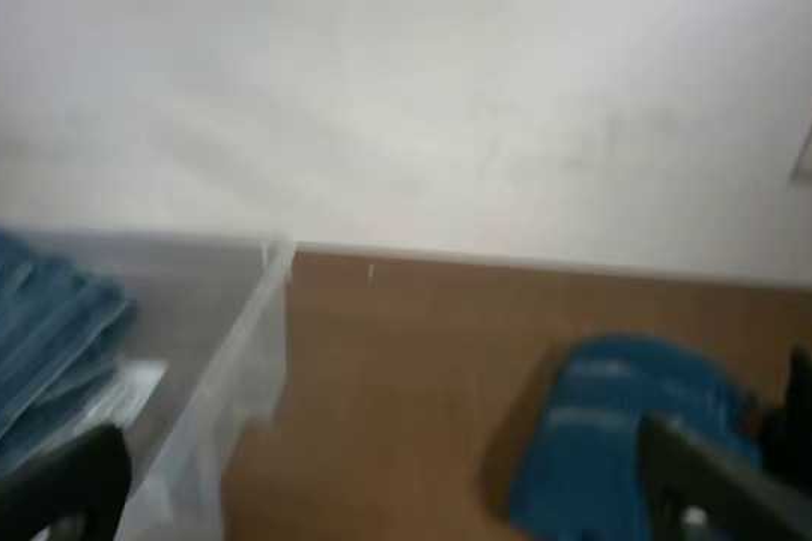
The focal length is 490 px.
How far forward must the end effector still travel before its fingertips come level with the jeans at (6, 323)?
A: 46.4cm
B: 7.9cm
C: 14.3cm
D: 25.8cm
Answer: D: 25.8cm
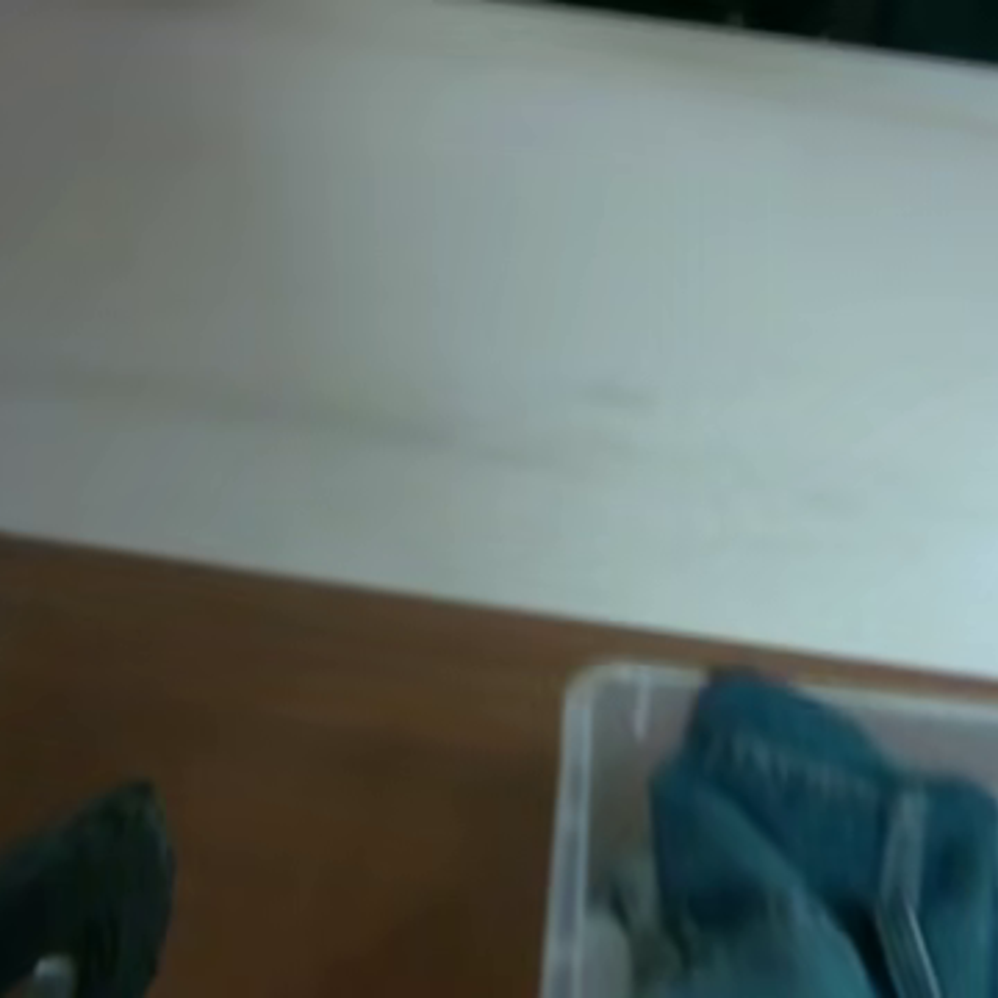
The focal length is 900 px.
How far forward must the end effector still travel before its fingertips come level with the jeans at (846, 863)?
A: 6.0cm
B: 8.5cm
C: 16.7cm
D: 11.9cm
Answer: C: 16.7cm
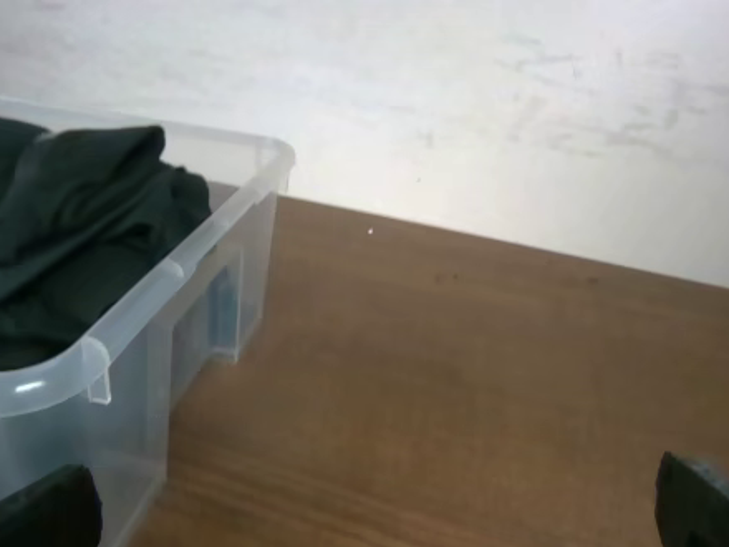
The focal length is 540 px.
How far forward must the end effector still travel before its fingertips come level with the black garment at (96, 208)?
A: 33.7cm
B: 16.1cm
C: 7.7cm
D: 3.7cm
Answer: B: 16.1cm
